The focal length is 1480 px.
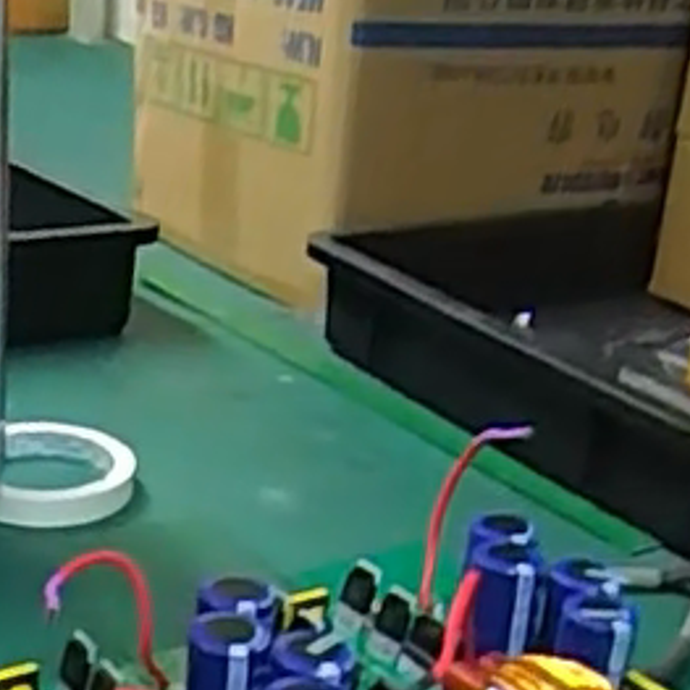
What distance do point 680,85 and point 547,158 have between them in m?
0.118

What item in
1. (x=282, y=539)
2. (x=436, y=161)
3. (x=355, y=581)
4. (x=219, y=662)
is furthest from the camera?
(x=436, y=161)

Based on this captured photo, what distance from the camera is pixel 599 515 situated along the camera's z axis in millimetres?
803

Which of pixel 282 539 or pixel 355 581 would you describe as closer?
pixel 355 581

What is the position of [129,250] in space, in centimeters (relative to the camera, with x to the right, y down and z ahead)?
(-14.0, -6.1, 95.3)

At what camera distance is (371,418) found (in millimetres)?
890

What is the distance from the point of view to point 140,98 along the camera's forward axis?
1.243m

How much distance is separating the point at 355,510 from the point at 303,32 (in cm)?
39.2

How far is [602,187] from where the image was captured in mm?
1151

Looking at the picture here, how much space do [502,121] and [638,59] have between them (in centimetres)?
12.1

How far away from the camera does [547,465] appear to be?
0.800 metres

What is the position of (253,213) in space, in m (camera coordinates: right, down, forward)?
(-0.071, -0.100, 1.134)

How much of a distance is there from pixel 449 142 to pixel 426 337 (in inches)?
8.31

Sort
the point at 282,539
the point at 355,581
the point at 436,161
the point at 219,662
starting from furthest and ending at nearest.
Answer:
the point at 436,161 → the point at 282,539 → the point at 355,581 → the point at 219,662

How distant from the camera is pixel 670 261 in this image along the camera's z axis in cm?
119.9

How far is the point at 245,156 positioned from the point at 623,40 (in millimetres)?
284

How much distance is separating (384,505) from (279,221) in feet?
1.247

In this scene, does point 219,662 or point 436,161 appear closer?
point 219,662

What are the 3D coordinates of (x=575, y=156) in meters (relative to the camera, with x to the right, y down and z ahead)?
(0.170, -0.139, 1.125)

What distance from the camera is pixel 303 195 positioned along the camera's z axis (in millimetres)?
1072

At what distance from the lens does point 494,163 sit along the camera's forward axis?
108.7 centimetres

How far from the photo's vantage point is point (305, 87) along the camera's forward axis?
3.308 feet

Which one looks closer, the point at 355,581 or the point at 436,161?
the point at 355,581
